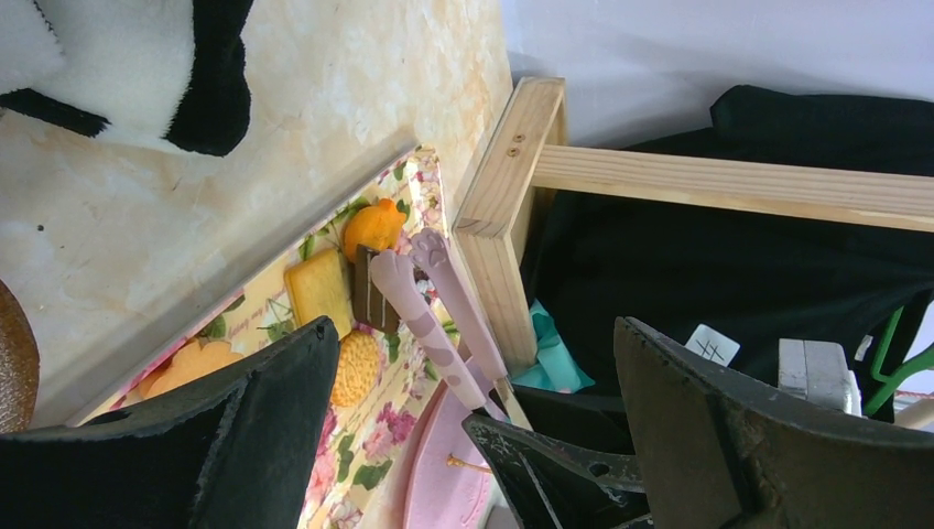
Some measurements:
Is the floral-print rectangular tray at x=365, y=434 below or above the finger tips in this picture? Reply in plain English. In the picture, the floral-print rectangular tray at x=365, y=434 is below the finger tips.
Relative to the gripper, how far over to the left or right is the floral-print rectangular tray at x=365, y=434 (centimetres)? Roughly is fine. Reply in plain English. The sideways correction needed to align the end effector with the floral-print rectangular tray at x=365, y=434 is 8 cm to the left.
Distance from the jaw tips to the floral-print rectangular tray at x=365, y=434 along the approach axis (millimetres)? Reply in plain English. Counting only the direction the gripper points, the floral-print rectangular tray at x=365, y=434 is ahead of the jaw tips by 47 mm.
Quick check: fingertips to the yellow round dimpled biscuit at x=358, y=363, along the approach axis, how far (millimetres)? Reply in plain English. Along the gripper's pointing direction, the yellow round dimpled biscuit at x=358, y=363 lies ahead of the fingertips by 65 mm.
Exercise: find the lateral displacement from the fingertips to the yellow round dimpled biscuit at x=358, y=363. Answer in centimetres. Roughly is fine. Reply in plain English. Seen from the wrist camera, the yellow round dimpled biscuit at x=358, y=363 is offset from the fingertips by 7 cm to the left.
